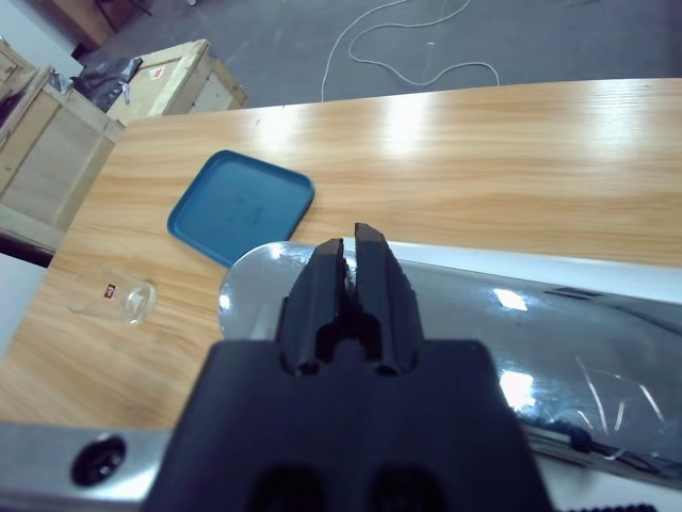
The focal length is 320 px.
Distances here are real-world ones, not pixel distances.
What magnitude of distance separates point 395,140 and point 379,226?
122mm

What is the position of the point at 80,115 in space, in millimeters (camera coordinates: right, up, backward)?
(-813, 469, -936)

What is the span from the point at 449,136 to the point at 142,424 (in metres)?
0.51

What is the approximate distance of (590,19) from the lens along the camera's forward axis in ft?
4.07

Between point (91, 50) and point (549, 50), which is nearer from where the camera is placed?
point (549, 50)

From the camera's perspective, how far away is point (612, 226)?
28.5 centimetres

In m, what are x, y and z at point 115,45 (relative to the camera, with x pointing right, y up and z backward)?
(-2.170, 2.092, -2.855)

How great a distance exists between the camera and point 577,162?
31.6 cm

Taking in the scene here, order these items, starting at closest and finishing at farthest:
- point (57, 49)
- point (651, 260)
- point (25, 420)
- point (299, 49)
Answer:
point (651, 260) < point (25, 420) < point (299, 49) < point (57, 49)

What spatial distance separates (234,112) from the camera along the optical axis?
534mm

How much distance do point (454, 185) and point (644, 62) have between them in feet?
4.55

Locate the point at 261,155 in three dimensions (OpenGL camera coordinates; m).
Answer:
(-0.132, 0.173, -0.475)

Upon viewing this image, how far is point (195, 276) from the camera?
1.435 feet

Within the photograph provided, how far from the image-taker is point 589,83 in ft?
1.11

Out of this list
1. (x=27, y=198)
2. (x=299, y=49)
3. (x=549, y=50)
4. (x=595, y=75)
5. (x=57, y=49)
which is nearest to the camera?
(x=27, y=198)

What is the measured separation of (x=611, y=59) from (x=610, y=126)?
4.196 feet

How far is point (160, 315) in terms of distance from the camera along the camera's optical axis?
1.426 ft

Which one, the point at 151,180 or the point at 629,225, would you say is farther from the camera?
the point at 151,180

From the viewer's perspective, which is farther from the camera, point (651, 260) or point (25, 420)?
point (25, 420)

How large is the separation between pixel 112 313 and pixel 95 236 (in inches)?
7.79

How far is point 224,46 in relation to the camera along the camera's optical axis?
2.14 m

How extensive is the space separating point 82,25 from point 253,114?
13.050 ft

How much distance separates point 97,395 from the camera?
0.42 metres
